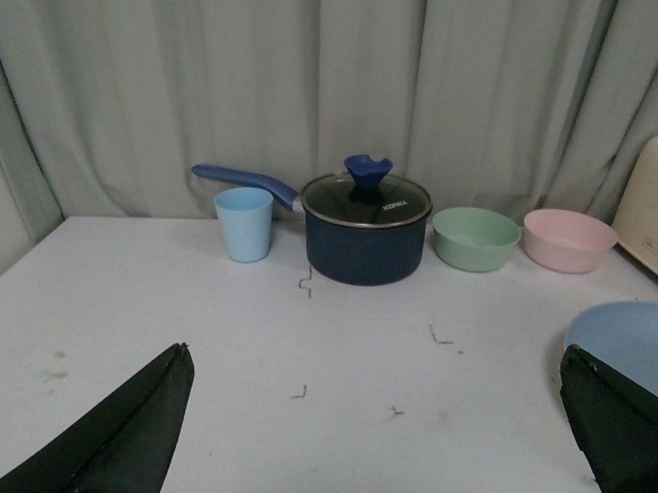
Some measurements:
### Okay, the spot at pixel (x=394, y=65) versus the blue plate near (x=639, y=337): which one's closer to the camera?
(A) the spot at pixel (x=394, y=65) (B) the blue plate near (x=639, y=337)
(B) the blue plate near (x=639, y=337)

### How far back from the lens is the spot at pixel (x=583, y=357)?
(A) 93 mm (B) 43 mm
(A) 93 mm

### is the spot at pixel (x=74, y=119) closer than 1200 mm to the camera
(A) No (B) Yes
(B) Yes

### Need depth of the spot at pixel (x=276, y=68) from the camera.
(A) 577 mm (B) 1042 mm
(A) 577 mm

### What's the depth of the spot at pixel (x=609, y=270) in this frame?
(A) 632 mm (B) 426 mm
(A) 632 mm

### What distance is the spot at pixel (x=505, y=245) from the camera at?
(A) 244 mm (B) 903 mm (C) 378 mm (D) 584 mm
(D) 584 mm

### What's the spatial distance between the spot at pixel (x=394, y=65) and the blue plate near (x=639, y=337)?
(A) 257 mm (B) 97 mm (C) 158 mm (D) 418 mm
(D) 418 mm

### Let me know the depth of the spot at pixel (x=75, y=135).
(A) 623 mm (B) 1004 mm (C) 386 mm
(A) 623 mm

